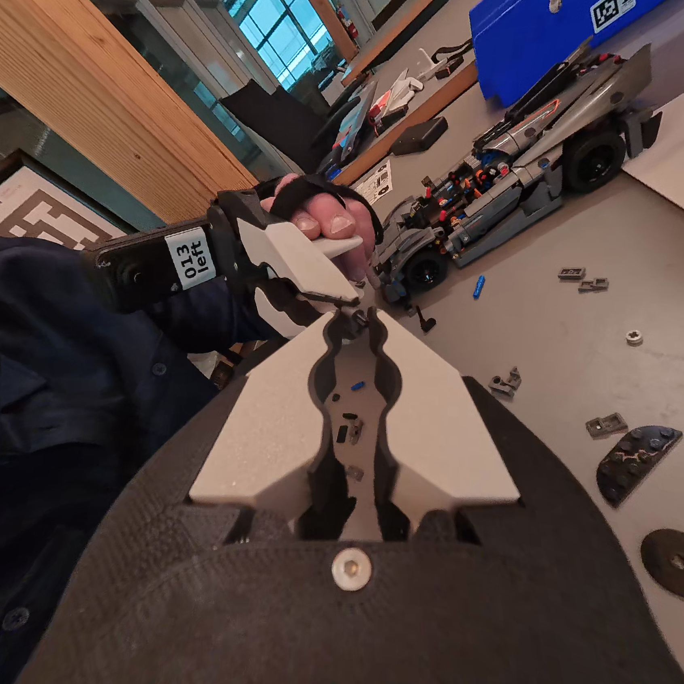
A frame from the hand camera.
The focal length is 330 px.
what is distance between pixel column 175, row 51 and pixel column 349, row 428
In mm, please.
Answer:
5213 mm
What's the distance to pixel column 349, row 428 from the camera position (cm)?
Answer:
30.5 cm
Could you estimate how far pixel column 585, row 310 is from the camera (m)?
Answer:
0.216 m
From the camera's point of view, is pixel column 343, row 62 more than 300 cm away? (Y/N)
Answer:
Y
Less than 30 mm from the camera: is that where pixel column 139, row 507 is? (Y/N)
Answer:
N
